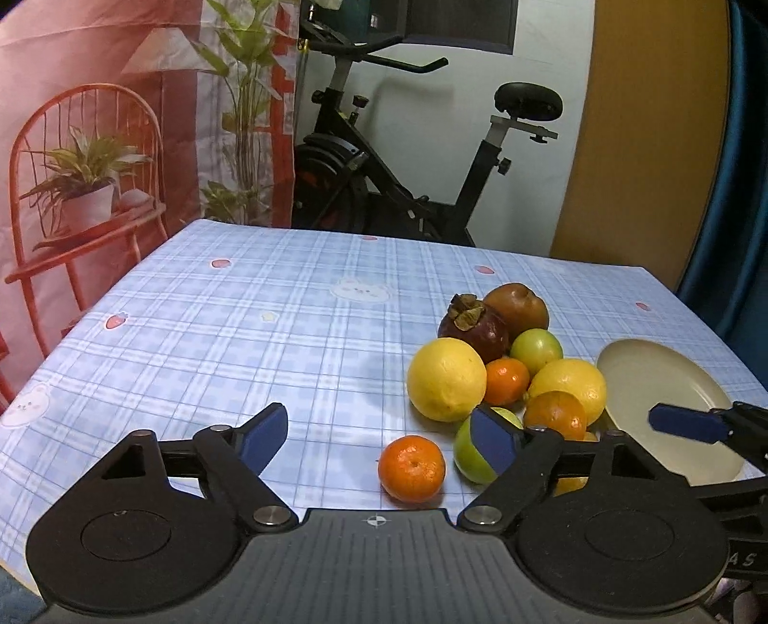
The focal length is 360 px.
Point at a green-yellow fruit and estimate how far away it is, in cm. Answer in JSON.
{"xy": [446, 371], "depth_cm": 22.2}
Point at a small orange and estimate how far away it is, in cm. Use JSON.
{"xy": [412, 466], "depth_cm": 18.1}
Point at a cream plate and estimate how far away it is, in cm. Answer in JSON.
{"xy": [643, 373], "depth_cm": 29.7}
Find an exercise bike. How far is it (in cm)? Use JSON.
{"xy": [334, 161], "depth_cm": 112.2}
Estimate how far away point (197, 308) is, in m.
0.324
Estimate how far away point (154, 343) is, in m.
0.274
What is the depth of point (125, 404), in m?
0.213
